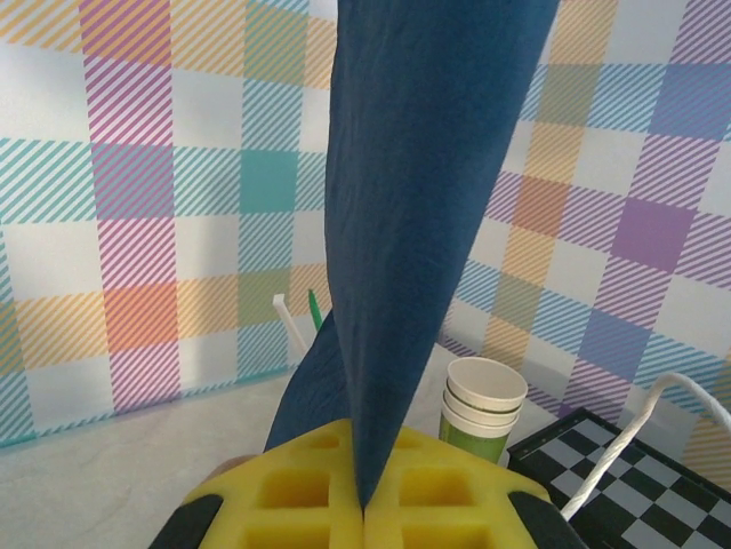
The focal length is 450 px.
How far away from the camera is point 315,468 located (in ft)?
0.23

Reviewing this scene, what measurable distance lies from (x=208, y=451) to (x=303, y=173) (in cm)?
39.7

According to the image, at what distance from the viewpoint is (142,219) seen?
547mm

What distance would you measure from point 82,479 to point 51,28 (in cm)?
46.6

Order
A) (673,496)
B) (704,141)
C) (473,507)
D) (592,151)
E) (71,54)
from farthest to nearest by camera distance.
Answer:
(592,151) → (704,141) → (673,496) → (71,54) → (473,507)

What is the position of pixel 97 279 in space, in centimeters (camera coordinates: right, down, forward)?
(-31.6, 0.4, 53.8)

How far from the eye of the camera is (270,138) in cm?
61.4

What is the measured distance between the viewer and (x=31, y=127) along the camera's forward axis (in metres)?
0.45

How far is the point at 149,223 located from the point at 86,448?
0.28 meters

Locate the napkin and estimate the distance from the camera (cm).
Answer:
(434, 206), 5.7 cm

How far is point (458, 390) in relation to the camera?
1.579ft

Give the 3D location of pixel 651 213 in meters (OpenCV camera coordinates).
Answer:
(0.410, -0.088, 0.623)

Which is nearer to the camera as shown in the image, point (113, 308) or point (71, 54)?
point (71, 54)

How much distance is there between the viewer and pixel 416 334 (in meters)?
0.06

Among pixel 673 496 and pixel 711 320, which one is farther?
pixel 711 320

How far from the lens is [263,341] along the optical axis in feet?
2.35

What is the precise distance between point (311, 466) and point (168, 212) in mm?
556

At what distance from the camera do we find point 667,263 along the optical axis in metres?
0.61
